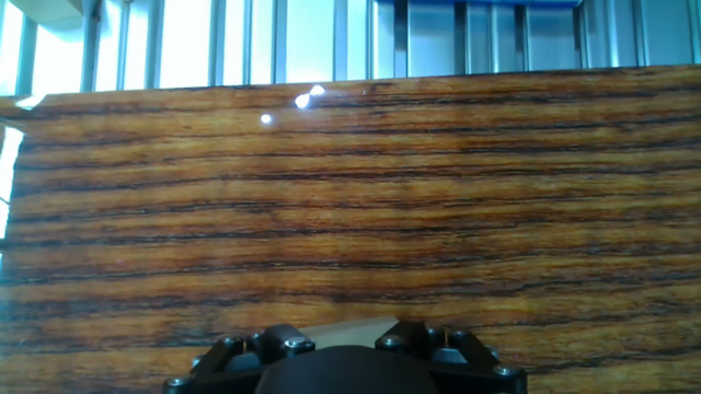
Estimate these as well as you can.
[request] How much distance separates the camera from the point at [213, 56] in inches? Round it. Digits only.
[reply] 13
[request] What's the camera's distance to the point at [368, 204] in inches? Round it. Digits only.
[reply] 12
[request] From the camera's point of view, is the point at [320, 263] more than 20 in away?
[reply] No.
[request] What's the camera depth reading for the point at [567, 180] in inches? Round it. Digits only.
[reply] 12
[request] What's the camera depth reading for the point at [264, 96] in inches? Round it. Digits only.
[reply] 12
[request] Work out how far the point at [515, 278] is from the camera's viewpoint. (in inches) Round it. Digits only.
[reply] 12
[request] Tell me the distance from the camera to the point at [664, 182]. (in inches) Round it. Digits only.
[reply] 12
[request] How far off is the point at [567, 180] from the point at [320, 263] in inches? Round it. Digits only.
[reply] 6
